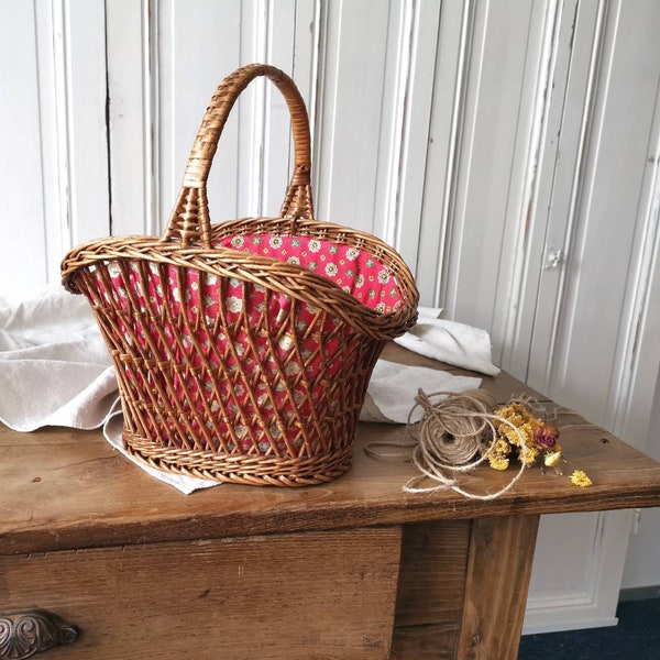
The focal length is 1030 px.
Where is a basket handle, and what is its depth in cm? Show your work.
Pixel: (207, 145)
Opposite edges: (180, 242), (293, 81)
Size in pixels = √((293 - 180)² + (242 - 81)²) = 197 px
Actual size ≈ 17.9 cm
Depth = focal length × actual size / size in pixels = 1030 × 17.9 / 197 = 93.6 cm
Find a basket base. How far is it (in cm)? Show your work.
Pixel: (242, 465)
Opposite edges: (125, 448), (343, 472)
Size in pixels = √((343 - 125)² + (472 - 448)²) = 219 px
Actual size ≈ 20.8 cm
Depth = focal length × actual size / size in pixels = 1030 × 20.8 / 219 = 97.8 cm
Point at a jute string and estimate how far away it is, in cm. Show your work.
Pixel: (451, 441)
Opposite edges: (367, 453), (515, 426)
Size in pixels = √((515 - 367)² + (453 - 426)²) = 150 px
Actual size ≈ 15.2 cm
Depth = focal length × actual size / size in pixels = 1030 × 15.2 / 150 = 104.4 cm
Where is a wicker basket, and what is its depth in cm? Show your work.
Pixel: (243, 322)
Opposite edges: (243, 68), (246, 481)
Size in pixels = √((246 - 243)² + (481 - 68)²) = 413 px
Actual size ≈ 37.9 cm
Depth = focal length × actual size / size in pixels = 1030 × 37.9 / 413 = 94.5 cm
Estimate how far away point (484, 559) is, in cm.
106.9
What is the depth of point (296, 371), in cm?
93.3
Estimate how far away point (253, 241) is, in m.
1.21
